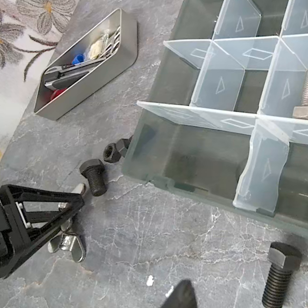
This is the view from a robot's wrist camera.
Operator: How far away does the black screw seen at <281, 275> sit from the point where this was shot (cm)?
Robot: 21.4 cm
Operator: How far away does the surface at <17, 79> sit from the point where this was shot (cm)?
Robot: 72.8 cm
Operator: How far away does the surface at <90, 6> sit from the point where this was shot (cm)?
Robot: 65.7 cm
Operator: How far away does the surface at <307, 274> sit from the point where this was shot (cm)?
Robot: 21.4 cm
Operator: How far away does the surface at <215, 260> sit from the point where this was shot (cm)?
Robot: 28.1 cm
